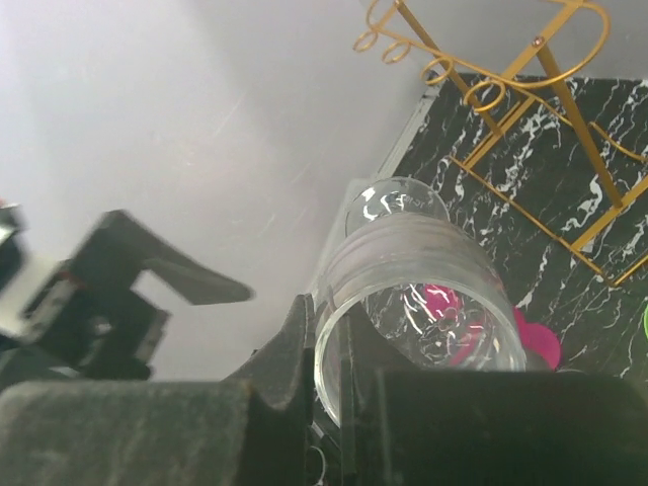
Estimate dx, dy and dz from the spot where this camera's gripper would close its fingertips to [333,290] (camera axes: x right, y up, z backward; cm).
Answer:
(0.0, 0.6, 1.3)

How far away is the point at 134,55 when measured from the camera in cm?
68.8

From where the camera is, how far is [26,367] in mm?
267

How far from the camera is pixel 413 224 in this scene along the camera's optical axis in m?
0.15

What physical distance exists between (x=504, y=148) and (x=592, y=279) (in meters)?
0.28

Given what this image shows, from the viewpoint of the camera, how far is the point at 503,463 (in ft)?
0.10

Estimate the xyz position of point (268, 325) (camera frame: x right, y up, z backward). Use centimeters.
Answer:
(-12.5, -18.9, -100.7)

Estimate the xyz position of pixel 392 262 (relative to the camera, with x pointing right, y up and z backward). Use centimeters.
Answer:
(2.1, -0.6, -13.4)

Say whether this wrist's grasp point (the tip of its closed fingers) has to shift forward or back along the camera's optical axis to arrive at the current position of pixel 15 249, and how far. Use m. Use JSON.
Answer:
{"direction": "forward", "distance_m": 0.134}

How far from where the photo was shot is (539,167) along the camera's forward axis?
673 millimetres

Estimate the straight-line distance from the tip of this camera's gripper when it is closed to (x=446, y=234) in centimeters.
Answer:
4.6

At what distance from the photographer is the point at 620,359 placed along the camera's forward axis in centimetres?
50.3

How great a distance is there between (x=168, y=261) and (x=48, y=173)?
18.58 inches

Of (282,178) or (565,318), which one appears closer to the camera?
(565,318)

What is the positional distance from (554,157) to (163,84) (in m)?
0.63

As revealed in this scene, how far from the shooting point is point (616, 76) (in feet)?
2.09

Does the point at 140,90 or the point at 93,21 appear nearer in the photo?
the point at 93,21

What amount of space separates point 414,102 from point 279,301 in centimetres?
55.0

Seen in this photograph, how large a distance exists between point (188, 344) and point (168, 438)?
94.2cm

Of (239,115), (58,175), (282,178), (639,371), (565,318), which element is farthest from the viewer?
(282,178)

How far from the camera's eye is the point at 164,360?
0.90 metres

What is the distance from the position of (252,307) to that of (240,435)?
951mm

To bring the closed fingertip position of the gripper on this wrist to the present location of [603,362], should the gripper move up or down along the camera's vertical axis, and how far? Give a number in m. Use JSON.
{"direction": "down", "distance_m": 0.124}

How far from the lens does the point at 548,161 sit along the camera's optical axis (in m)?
0.67

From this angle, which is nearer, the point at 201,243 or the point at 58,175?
the point at 58,175

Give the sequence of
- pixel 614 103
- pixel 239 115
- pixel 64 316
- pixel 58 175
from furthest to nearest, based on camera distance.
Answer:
pixel 239 115, pixel 58 175, pixel 614 103, pixel 64 316

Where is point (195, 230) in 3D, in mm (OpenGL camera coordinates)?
(-241, 24, -837)
